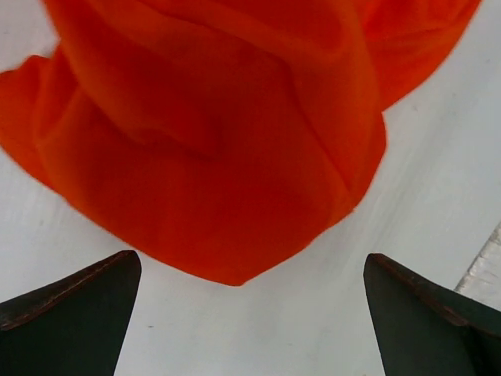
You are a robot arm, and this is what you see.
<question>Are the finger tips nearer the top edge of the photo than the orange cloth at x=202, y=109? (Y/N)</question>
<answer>N</answer>
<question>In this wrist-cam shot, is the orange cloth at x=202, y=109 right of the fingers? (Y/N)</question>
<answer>N</answer>
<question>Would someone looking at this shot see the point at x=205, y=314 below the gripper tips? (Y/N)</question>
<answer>Y</answer>
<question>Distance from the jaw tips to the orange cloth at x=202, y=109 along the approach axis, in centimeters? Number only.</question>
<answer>4.5</answer>
